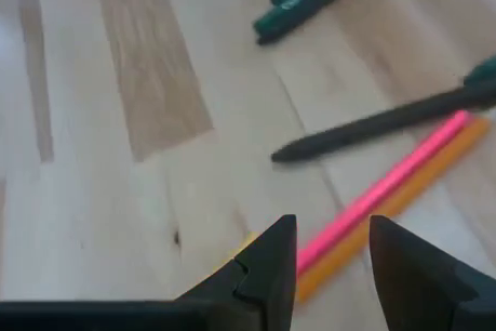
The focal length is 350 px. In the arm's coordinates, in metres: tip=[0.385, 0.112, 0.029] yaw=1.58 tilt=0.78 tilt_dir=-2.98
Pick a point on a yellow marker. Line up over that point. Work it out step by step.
Yellow marker: at (336, 259)
Going straight down, the gripper lands at: (340, 252)
Error right in the picture ≈ -0.002 m
Error up in the picture ≈ -0.003 m
Picture right, in the arm's axes = (cos(yaw), sin(yaw)) = (cos(1.58), sin(1.58)) = (-0.009, 1.000)
Picture up, in the arm's axes = (-sin(yaw), cos(yaw)) = (-1.000, -0.009)
Move = error right × picture right + error up × picture up = -0.002 × (-0.009, 1.000) + (-0.003) × (-1.000, -0.009) = (0.003, -0.002) m
New position = tip + move = (0.385, 0.112) + (0.003, -0.002) = (0.388, 0.110) m
Length of the move = √(0.003² + (-0.002)²) = 0.004 m
Lined up before moving (within 0.02 m)? 0.004 < 0.02, so yes
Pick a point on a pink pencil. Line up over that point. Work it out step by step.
Pink pencil: at (338, 227)
Going straight down, the gripper lands at: (340, 252)
Error right in the picture ≈ 0.000 m
Error up in the picture ≈ 0.010 m
Picture right, in the arm's axes = (cos(yaw), sin(yaw)) = (cos(1.58), sin(1.58)) = (-0.009, 1.000)
Picture up, in the arm's axes = (-sin(yaw), cos(yaw)) = (-1.000, -0.009)
Move = error right × picture right + error up × picture up = 0.000 × (-0.009, 1.000) + 0.010 × (-1.000, -0.009) = (-0.010, 0.000) m
New position = tip + move = (0.385, 0.112) + (-0.010, 0.000) = (0.375, 0.112) m
Length of the move = √((-0.010)² + 0.000²) = 0.010 m
Lined up before moving (within 0.02 m)? 0.010 < 0.02, so yes
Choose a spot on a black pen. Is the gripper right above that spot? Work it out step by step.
Black pen: at (490, 92)
Going straight down, the gripper lands at: (340, 252)
Error right in the picture ≈ 0.074 m
Error up in the picture ≈ 0.072 m
Picture right, in the arm's axes = (cos(yaw), sin(yaw)) = (cos(1.58), sin(1.58)) = (-0.009, 1.000)
Picture up, in the arm's axes = (-sin(yaw), cos(yaw)) = (-1.000, -0.009)
Move = error right × picture right + error up × picture up = 0.074 × (-0.009, 1.000) + 0.072 × (-1.000, -0.009) = (-0.073, 0.073) m
New position = tip + move = (0.385, 0.112) + (-0.073, 0.073) = (0.312, 0.185) m
Length of the move = √((-0.073)² + 0.073²) = 0.103 m
Lined up (within 0.02 m)? 0.103 ≥ 0.02, so no
